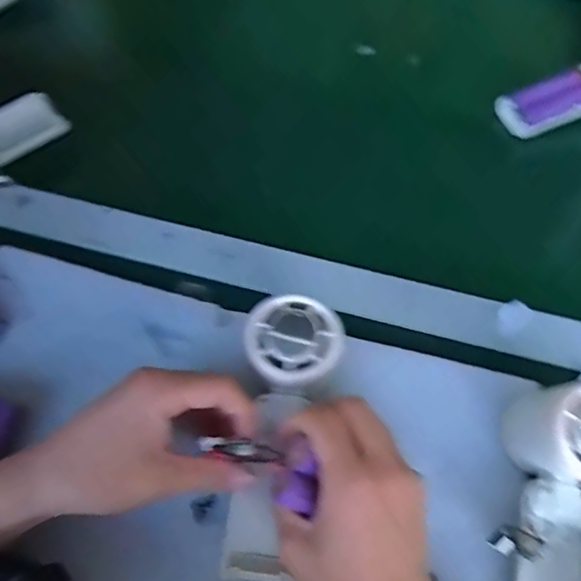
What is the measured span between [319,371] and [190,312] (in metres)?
0.125

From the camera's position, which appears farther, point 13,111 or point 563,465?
point 13,111

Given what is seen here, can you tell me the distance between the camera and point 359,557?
241mm

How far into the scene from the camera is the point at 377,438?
0.863ft

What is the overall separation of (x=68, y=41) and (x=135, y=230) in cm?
34.6

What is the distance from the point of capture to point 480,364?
363 mm

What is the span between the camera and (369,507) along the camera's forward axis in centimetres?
24.8

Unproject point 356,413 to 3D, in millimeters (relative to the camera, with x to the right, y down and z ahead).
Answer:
(35, 66, 270)

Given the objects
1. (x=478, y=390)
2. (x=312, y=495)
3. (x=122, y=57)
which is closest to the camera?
(x=312, y=495)

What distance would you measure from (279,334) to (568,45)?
527 mm

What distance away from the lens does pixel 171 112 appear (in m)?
0.668

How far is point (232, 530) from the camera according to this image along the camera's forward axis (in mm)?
303

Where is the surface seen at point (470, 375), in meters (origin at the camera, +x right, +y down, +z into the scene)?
(0.129, 0.062, 0.361)

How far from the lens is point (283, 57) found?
777mm

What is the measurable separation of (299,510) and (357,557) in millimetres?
37

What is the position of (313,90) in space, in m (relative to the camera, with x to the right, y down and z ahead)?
(0.038, -0.286, 0.812)

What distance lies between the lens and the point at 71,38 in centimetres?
65.7

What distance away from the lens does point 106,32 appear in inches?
27.03

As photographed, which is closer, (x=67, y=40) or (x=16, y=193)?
(x=16, y=193)

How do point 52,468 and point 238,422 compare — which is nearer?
point 52,468

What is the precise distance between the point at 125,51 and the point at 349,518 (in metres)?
0.682

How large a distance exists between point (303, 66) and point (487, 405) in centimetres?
60.1

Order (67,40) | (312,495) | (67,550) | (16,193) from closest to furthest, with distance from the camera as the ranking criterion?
(312,495)
(67,550)
(16,193)
(67,40)
